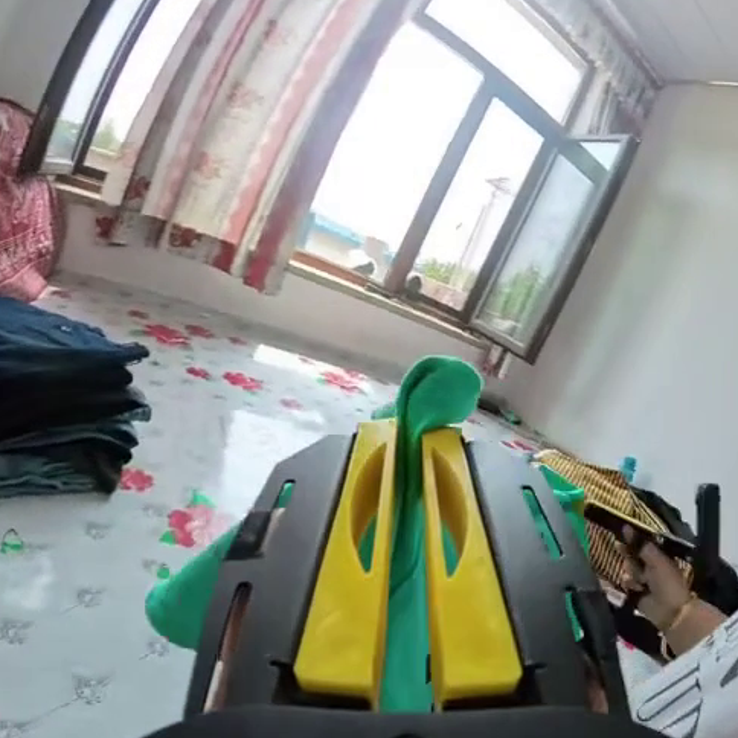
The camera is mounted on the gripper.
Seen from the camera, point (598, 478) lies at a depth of 1.2 m.
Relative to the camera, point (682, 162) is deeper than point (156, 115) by 0.6 m.
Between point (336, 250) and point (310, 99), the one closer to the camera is point (310, 99).
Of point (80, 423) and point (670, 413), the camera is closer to point (80, 423).
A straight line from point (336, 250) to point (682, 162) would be 2.2 m long.
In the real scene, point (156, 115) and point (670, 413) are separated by 2.8 m, point to point.
